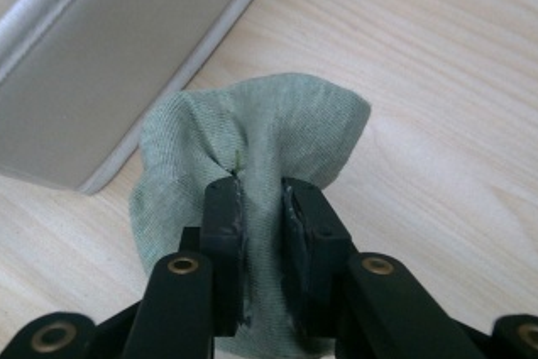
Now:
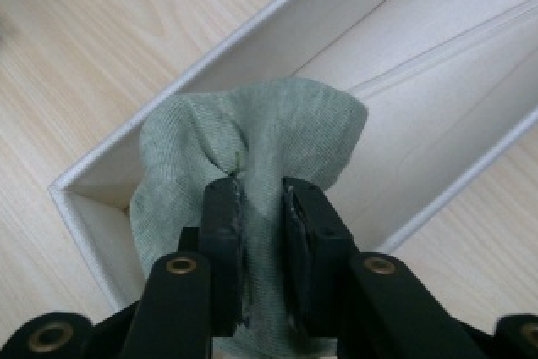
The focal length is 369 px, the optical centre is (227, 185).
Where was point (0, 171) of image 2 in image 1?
out of view
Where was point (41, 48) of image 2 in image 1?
out of view
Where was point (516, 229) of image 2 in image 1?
[387, 2]
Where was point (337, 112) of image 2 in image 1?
moved
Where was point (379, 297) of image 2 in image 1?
on the gripper
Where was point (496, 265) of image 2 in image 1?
[372, 43]
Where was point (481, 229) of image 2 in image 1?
[347, 12]
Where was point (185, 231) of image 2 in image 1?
on the gripper
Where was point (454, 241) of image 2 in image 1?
[320, 32]
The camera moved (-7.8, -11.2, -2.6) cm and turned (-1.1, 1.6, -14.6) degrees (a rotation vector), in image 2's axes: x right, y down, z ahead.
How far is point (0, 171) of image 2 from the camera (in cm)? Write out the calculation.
Match in image 1: out of view, so can't triangulate
Estimated depth ≈ 24.7 cm
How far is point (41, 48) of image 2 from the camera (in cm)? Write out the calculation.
Match in image 1: out of view, so can't triangulate
Estimated depth ≈ 26.3 cm
